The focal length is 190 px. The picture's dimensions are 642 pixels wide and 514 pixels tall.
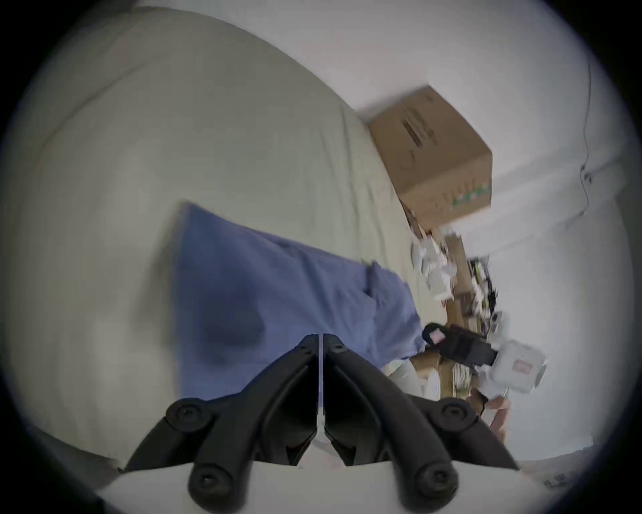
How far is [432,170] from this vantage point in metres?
0.68

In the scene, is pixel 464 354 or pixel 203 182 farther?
pixel 464 354

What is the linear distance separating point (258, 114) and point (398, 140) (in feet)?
2.76

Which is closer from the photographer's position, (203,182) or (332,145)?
(203,182)

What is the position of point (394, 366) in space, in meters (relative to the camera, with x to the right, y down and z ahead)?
(0.148, 0.219, 0.327)

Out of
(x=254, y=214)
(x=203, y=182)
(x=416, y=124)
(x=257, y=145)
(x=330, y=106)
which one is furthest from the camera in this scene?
(x=416, y=124)

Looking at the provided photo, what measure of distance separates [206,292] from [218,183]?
0.349 ft

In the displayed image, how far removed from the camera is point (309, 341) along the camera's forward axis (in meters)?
0.09

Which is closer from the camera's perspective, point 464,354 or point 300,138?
point 464,354

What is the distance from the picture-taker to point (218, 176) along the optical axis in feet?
0.53

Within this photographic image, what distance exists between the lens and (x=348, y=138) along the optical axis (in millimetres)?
520

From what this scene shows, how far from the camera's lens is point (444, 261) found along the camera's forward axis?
2.647ft

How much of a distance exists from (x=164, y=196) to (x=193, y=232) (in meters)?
0.04

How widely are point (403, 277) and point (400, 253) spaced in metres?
0.08

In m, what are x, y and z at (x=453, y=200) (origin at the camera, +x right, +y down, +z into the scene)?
(0.682, -0.295, 0.800)

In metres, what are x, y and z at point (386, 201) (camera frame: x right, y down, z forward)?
(0.212, -0.183, 0.578)

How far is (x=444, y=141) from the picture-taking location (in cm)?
63.6

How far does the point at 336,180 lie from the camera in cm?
34.4

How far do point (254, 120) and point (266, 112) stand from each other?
5.0 centimetres

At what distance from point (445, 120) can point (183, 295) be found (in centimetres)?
111.2

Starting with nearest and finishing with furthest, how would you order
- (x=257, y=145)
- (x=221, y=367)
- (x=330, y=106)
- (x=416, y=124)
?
1. (x=221, y=367)
2. (x=257, y=145)
3. (x=330, y=106)
4. (x=416, y=124)

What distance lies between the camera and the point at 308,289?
0.656ft

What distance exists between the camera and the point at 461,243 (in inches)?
58.09
